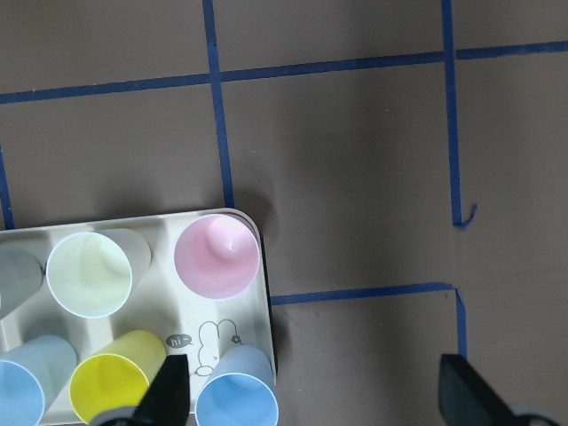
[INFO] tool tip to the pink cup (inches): 11.6
